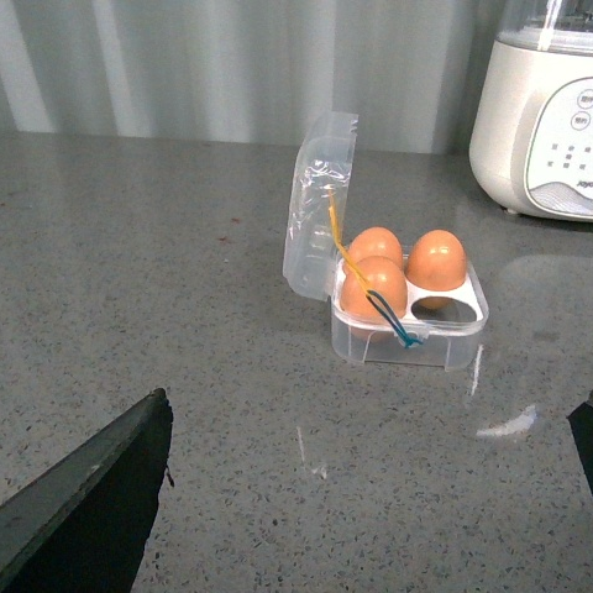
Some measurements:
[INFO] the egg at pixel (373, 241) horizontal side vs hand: right
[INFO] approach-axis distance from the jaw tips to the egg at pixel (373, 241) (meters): 0.234
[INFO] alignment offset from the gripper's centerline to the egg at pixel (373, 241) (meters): right by 0.022 / down by 0.062
